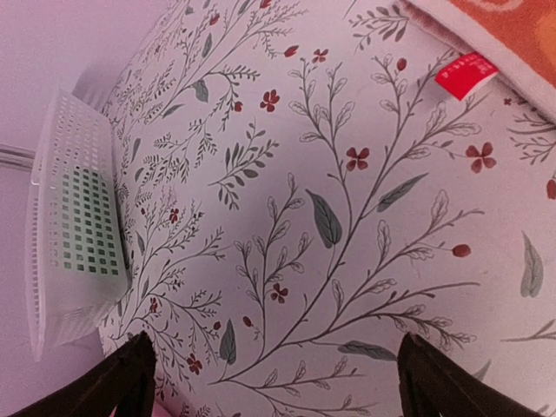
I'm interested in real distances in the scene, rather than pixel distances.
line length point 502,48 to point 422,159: 6.6 cm.
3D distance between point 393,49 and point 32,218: 56.9 cm.
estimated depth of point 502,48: 9.1 cm.
